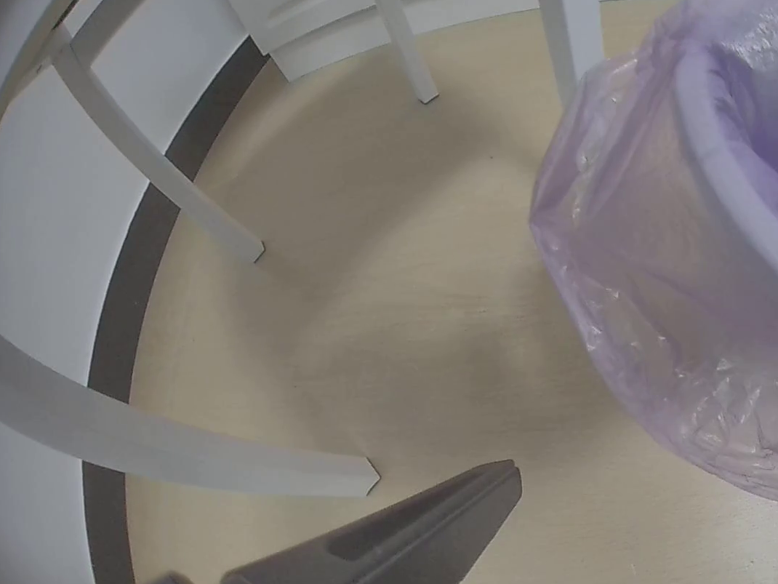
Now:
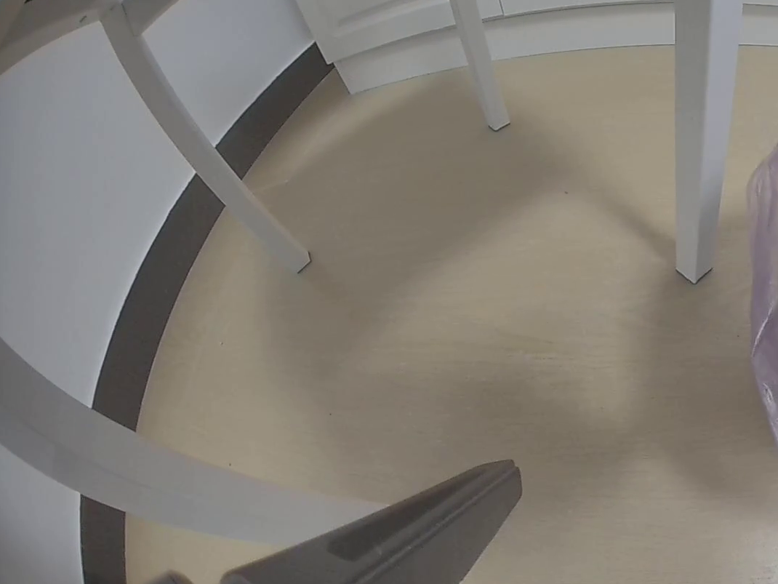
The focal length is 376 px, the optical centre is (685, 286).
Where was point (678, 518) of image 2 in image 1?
[599, 445]
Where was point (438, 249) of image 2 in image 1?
[377, 223]
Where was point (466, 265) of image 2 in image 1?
[403, 235]
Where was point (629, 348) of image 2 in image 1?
[550, 295]
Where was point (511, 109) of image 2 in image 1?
[439, 80]
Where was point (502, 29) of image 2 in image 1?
[427, 1]
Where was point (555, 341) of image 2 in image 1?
[485, 295]
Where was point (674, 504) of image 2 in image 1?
[595, 432]
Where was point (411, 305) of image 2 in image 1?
[356, 278]
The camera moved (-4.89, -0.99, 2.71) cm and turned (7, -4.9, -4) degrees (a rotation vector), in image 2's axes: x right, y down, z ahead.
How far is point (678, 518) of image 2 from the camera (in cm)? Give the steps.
Match in image 1: (599, 445)
Lens distortion: too large to triangulate
Depth ≈ 24.0 cm
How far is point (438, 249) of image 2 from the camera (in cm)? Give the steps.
Match in image 1: (377, 223)
Lens distortion: too large to triangulate
Depth ≈ 36.3 cm
